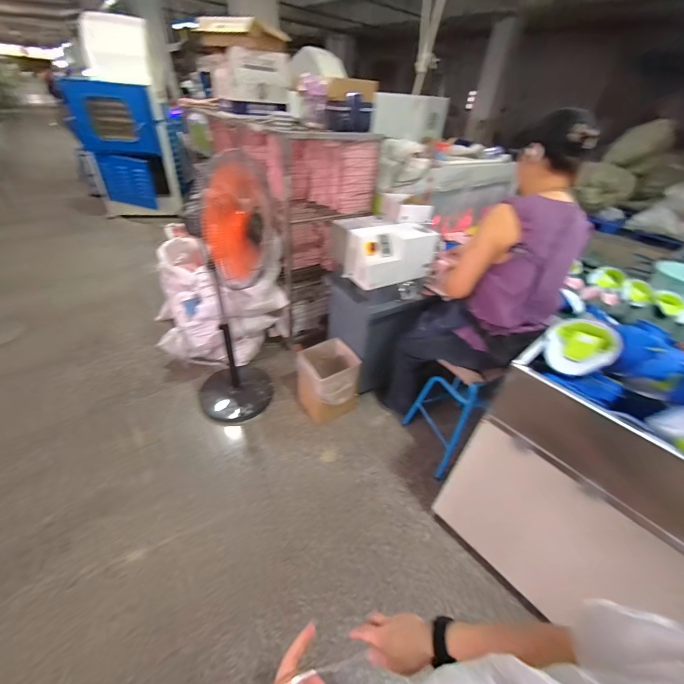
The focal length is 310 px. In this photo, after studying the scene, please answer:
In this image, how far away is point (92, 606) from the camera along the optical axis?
3.539 feet

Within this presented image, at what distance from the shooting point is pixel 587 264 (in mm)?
1883

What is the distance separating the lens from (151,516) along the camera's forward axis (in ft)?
4.35

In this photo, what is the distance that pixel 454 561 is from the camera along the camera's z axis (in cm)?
126.7

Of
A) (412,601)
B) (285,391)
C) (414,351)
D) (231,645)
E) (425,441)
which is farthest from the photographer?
(285,391)

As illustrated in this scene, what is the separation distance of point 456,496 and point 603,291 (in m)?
1.32

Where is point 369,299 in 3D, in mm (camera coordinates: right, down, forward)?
(135, -206, 1510)

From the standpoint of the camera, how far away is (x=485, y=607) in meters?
1.17

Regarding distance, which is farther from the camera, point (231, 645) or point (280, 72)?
point (280, 72)

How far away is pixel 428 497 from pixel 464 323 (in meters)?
0.84

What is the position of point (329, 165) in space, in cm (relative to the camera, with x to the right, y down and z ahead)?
(-7.0, -99.8, 176.2)

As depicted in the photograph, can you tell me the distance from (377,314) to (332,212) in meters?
0.81

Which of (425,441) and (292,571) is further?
(425,441)

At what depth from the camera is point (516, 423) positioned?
45.72 inches

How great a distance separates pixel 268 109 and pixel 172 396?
1.83m

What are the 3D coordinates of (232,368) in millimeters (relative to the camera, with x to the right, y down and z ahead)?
(-604, 148, 1717)

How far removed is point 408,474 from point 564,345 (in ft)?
3.22

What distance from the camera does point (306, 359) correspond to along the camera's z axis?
5.489 ft

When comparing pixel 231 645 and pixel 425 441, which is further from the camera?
pixel 425 441

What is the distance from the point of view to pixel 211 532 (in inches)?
50.53

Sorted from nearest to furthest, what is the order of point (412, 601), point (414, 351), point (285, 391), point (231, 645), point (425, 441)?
1. point (231, 645)
2. point (412, 601)
3. point (414, 351)
4. point (425, 441)
5. point (285, 391)

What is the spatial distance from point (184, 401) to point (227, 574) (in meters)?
0.94

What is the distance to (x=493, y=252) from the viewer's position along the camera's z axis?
1.02 meters
